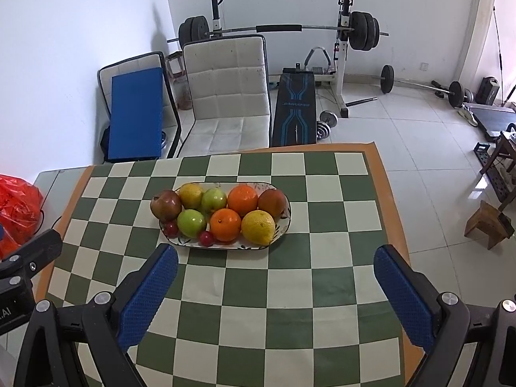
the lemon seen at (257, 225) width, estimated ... 2.4 in
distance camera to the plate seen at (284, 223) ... 18.6 in
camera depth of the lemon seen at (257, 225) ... 16.7 in
